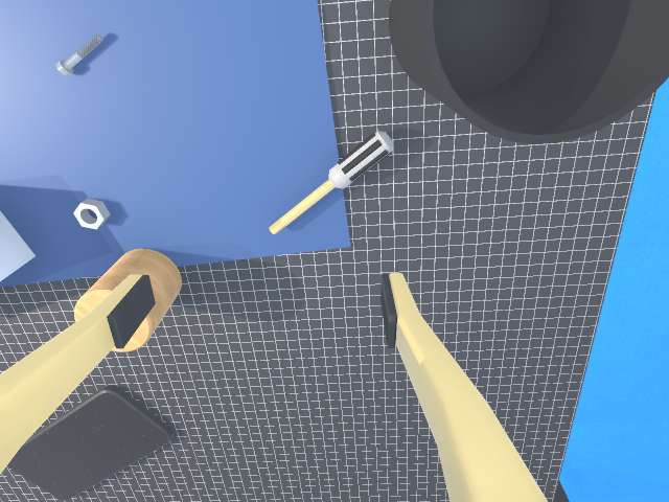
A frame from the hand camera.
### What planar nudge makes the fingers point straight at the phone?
left by 186 millimeters and down by 231 millimeters

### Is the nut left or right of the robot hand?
left

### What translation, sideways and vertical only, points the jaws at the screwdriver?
right by 26 millimeters and up by 7 millimeters

